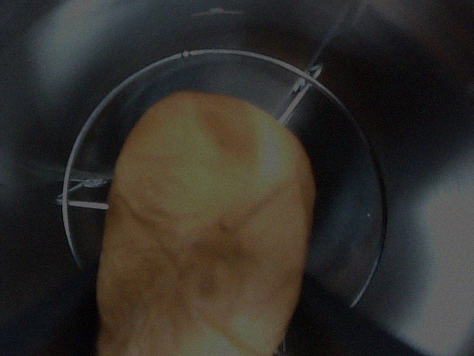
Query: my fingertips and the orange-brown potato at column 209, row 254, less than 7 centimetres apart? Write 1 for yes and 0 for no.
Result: 1
